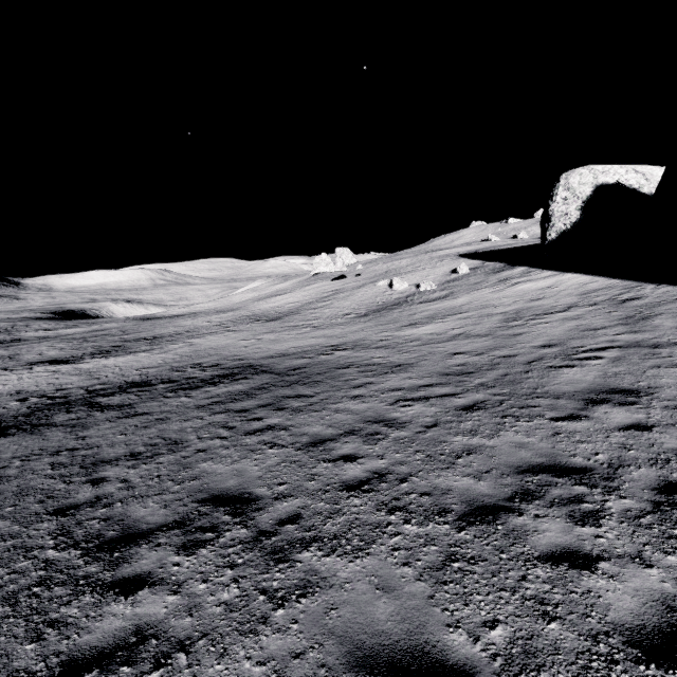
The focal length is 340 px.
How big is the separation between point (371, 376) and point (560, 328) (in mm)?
8531

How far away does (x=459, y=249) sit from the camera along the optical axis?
62719 millimetres

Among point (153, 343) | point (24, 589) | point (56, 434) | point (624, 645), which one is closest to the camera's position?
point (624, 645)

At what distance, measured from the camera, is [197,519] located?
5.92 metres

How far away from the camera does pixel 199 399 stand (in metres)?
13.6

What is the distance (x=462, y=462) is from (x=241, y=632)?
4.50m

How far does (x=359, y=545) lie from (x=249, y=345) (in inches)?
879

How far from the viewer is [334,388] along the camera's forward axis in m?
12.2

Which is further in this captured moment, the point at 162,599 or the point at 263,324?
the point at 263,324

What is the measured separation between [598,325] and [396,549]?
1386cm

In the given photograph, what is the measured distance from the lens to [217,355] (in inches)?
922

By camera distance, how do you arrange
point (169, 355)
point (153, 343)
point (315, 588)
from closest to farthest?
point (315, 588) < point (169, 355) < point (153, 343)

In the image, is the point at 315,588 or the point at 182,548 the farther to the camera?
the point at 182,548

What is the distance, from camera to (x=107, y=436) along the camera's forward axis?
35.2 ft

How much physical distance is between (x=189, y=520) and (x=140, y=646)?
86.0 inches

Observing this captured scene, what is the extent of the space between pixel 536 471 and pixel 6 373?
36.4 metres

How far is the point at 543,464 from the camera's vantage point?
6.06m

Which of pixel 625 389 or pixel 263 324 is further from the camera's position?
pixel 263 324

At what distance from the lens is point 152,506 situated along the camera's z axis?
6.52 m

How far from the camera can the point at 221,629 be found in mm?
3873

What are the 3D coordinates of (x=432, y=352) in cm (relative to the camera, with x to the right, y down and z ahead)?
(408, 62, 1475)

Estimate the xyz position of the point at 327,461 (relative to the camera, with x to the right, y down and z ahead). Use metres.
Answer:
(-0.24, 2.65, 7.27)

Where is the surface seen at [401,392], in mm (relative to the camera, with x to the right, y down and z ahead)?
(1987, 1720, 10688)
